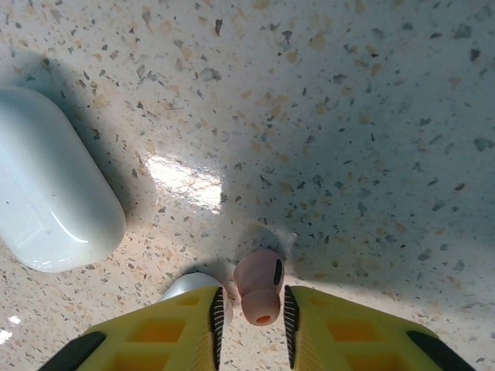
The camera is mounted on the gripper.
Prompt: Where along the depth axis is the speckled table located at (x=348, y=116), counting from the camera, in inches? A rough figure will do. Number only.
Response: 3

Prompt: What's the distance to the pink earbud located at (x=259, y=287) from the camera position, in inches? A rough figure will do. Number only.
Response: 4

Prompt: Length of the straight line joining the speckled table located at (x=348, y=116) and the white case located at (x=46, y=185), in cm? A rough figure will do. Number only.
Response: 9

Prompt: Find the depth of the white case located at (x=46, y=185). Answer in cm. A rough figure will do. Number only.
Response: 9

